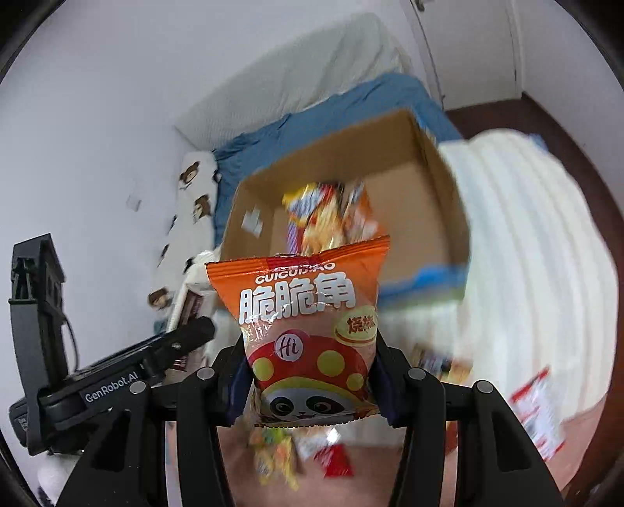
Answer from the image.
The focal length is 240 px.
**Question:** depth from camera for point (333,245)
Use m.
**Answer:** 0.347 m.

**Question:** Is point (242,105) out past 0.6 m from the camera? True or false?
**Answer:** True.

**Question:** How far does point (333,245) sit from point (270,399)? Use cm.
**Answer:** 28.4 cm.

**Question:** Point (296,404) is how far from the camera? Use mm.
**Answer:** 77 mm.

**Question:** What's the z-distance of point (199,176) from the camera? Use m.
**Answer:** 1.230 m.

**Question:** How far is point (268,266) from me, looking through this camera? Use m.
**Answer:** 0.088 m.

